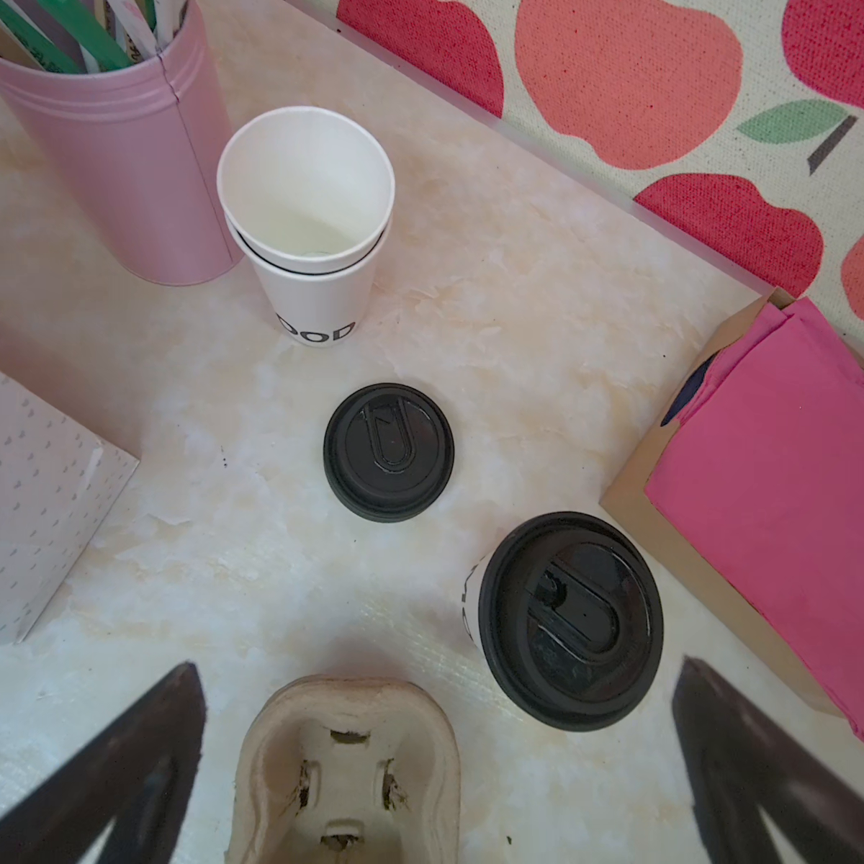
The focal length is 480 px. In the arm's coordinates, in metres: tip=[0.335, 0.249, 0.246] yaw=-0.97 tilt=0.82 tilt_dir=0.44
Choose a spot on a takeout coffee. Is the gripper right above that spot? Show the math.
Takeout coffee: at (569, 621)
Spot straight below the gripper: (372, 621)
Gap right in the image ≈ 0.080 m
Gap up in the image ≈ 0.005 m
Image right, in the arm's axes = (cos(yaw), sin(yaw)) = (cos(-0.97), sin(-0.97)) = (0.565, -0.825)
Image up, in the arm's axes = (-sin(yaw), cos(yaw)) = (0.825, 0.565)
Move = gap right × image right + gap up × image up = 0.080 × (0.565, -0.825) + 0.005 × (0.825, 0.565) = (0.049, -0.063) m
Target = tip + move = (0.335, 0.249) + (0.049, -0.063) = (0.384, 0.186) m
Distance to move = √(0.049² + (-0.063)²) = 0.080 m
Lined up (within 0.02 m)? 0.080 ≥ 0.02, so no
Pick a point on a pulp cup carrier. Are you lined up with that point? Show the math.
Pulp cup carrier: at (345, 764)
Spot straight below the gripper: (372, 621)
Gap right in the image ≈ -0.014 m
Gap up in the image ≈ -0.066 m
Image right, in the arm's axes = (cos(yaw), sin(yaw)) = (cos(-0.97), sin(-0.97)) = (0.565, -0.825)
Image up, in the arm's axes = (-sin(yaw), cos(yaw)) = (0.825, 0.565)
Move = gap right × image right + gap up × image up = -0.014 × (0.565, -0.825) + (-0.066) × (0.825, 0.565) = (-0.062, -0.026) m
Target = tip + move = (0.335, 0.249) + (-0.062, -0.026) = (0.273, 0.223) m
Distance to move = √((-0.062)² + (-0.026)²) = 0.067 m
Lined up (within 0.02 m)? 0.067 ≥ 0.02, so no
